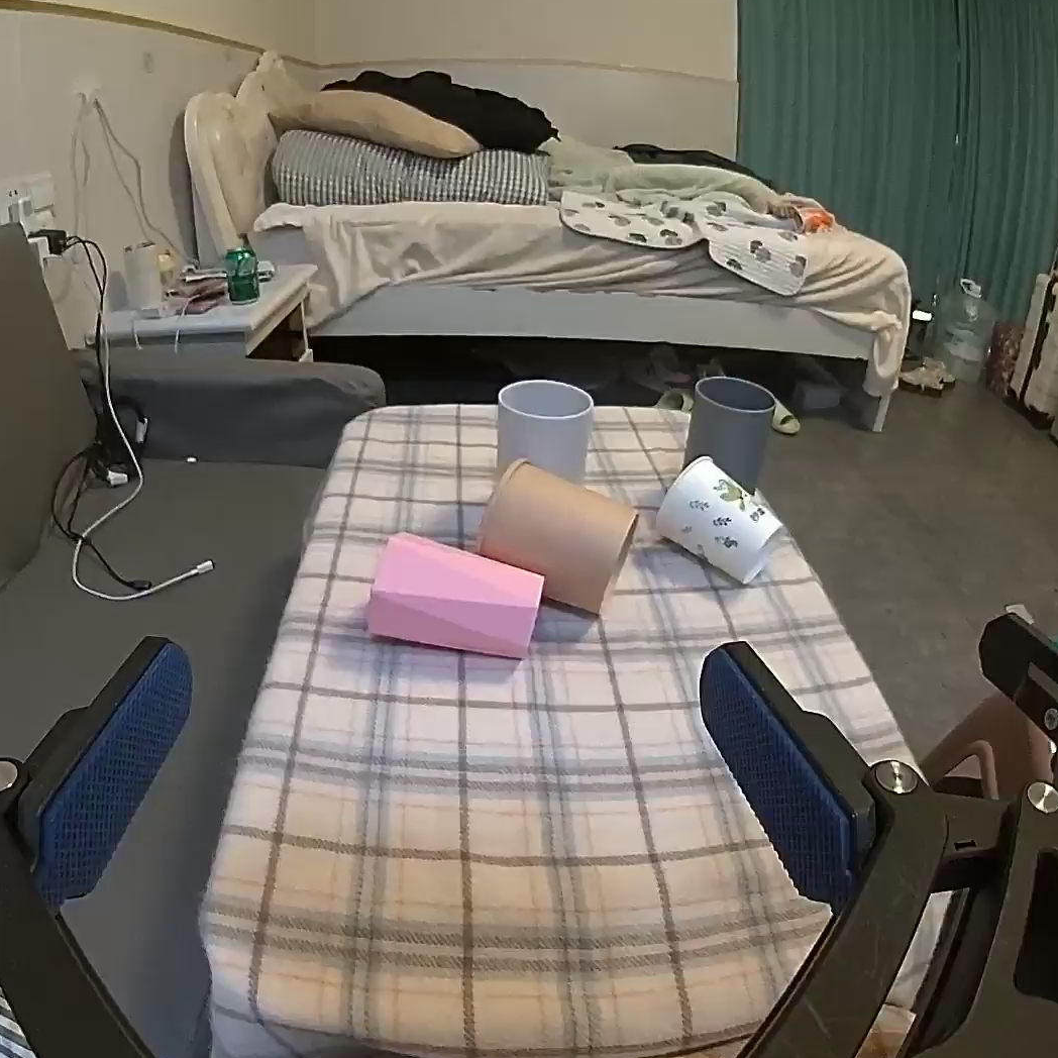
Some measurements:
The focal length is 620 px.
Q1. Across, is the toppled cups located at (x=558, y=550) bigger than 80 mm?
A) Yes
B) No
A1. B

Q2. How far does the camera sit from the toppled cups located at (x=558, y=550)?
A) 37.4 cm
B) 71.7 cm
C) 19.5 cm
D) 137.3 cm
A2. A

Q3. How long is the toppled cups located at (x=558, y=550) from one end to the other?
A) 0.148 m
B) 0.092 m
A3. B

